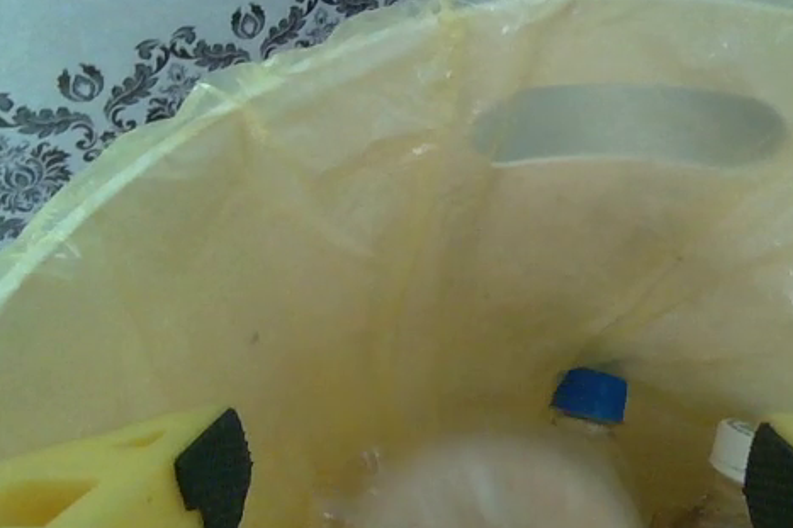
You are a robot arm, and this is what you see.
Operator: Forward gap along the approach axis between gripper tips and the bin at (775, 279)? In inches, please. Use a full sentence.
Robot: Along the gripper's pointing direction, the bin at (775, 279) lies ahead of the fingertips by 4.5 in.
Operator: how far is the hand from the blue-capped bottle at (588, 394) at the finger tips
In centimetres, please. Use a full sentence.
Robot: The blue-capped bottle at (588, 394) sits 19.1 cm from the gripper's fingertips.
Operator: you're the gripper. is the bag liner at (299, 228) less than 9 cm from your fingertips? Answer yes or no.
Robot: Yes.
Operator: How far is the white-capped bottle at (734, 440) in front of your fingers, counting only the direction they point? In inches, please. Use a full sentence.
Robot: The approach depth from the fingertips to the white-capped bottle at (734, 440) is about 4.7 in.
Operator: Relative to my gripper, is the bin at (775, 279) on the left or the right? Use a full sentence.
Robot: Relative to my fingers, the bin at (775, 279) is on my right.
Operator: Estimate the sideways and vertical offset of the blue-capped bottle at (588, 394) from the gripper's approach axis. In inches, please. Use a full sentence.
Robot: The alignment correction needed for the blue-capped bottle at (588, 394) in the gripper's frame is 1.5 in to the right and 4.8 in down.
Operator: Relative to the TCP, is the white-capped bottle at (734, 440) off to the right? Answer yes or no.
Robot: Yes.
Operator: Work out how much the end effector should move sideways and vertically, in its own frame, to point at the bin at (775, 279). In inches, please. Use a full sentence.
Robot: The in-plane displacement from the gripper axis to the bin at (775, 279) amounts to 3.6 in to the right and 1.8 in down.
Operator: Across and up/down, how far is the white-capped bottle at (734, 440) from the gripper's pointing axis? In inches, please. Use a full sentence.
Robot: The in-plane displacement from the gripper axis to the white-capped bottle at (734, 440) amounts to 3.6 in to the right and 4.8 in down.
